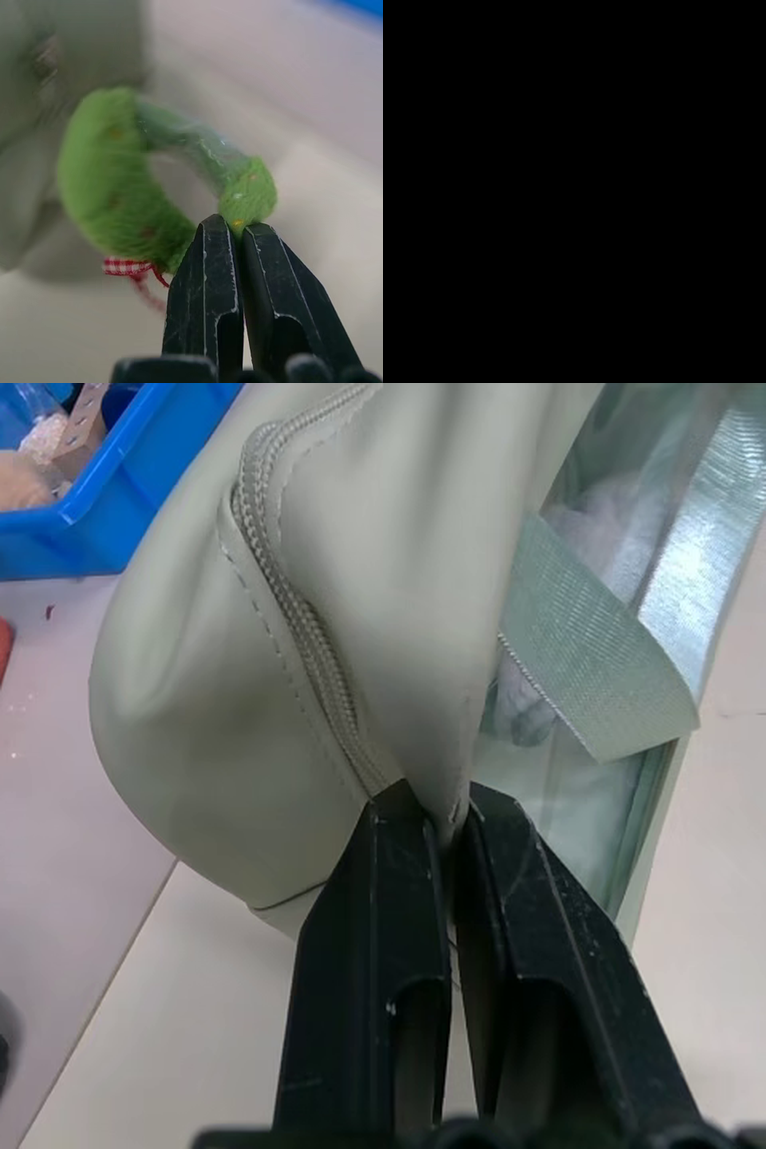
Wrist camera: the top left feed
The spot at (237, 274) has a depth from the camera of 6.6cm.
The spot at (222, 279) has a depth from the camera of 6.5cm.
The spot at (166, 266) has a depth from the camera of 10.4cm.
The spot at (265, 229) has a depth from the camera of 8.3cm.
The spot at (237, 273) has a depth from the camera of 6.6cm.
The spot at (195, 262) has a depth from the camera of 7.0cm.
